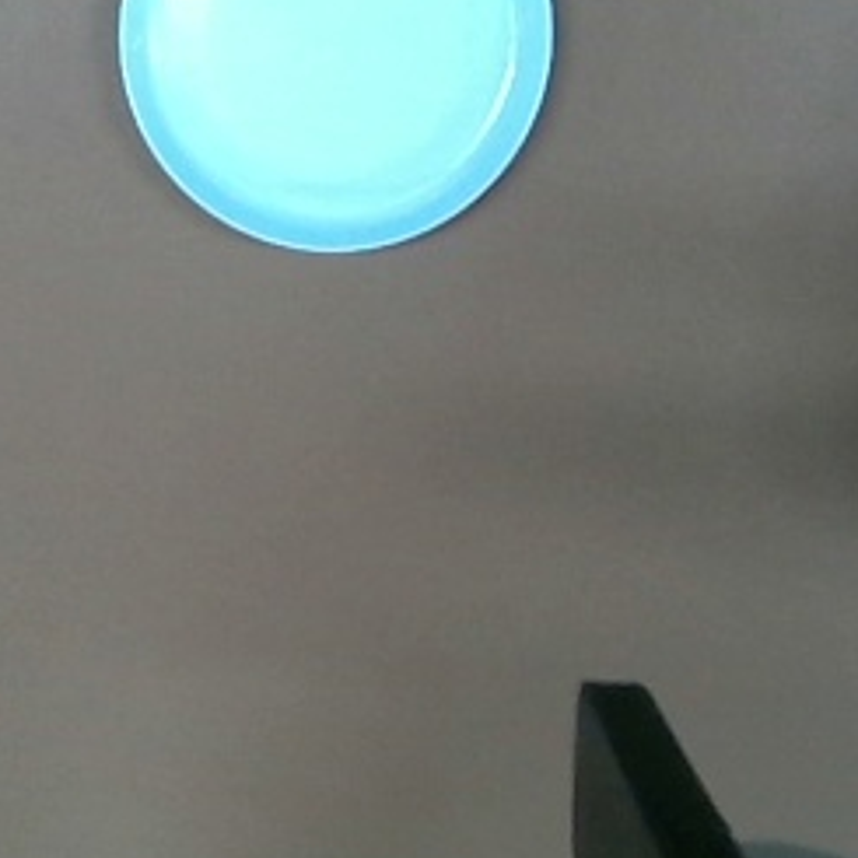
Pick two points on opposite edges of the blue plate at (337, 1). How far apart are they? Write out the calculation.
Real span ≈ 18.6 cm
Opposite edges: (120, 33), (551, 33)
Span in pixels = 551 - 120 = 431 px
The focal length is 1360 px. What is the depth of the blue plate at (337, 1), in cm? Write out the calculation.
Depth = focal length · real span / span in pixels = 1360 · 18.6 / 431 = 58.7 cm
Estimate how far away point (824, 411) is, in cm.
61.1
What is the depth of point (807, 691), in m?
0.630
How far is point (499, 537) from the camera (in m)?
0.629
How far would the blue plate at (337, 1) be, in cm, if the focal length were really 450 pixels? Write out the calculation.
Depth = focal length · real span / span in pixels = 450 · 18.6 / 431 = 19.4 cm
